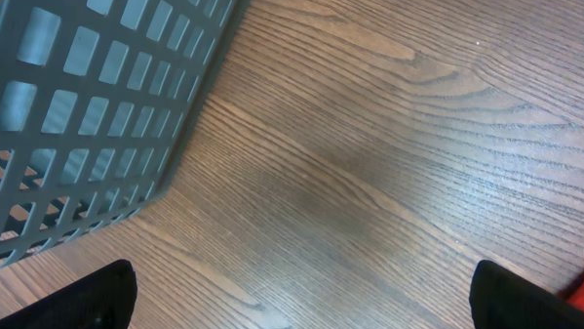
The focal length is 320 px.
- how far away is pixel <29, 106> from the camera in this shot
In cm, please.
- That's 17.0 cm.
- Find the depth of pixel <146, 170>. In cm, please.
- 28.6 cm, roughly.
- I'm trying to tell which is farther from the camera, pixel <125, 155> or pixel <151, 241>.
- It's pixel <151, 241>.
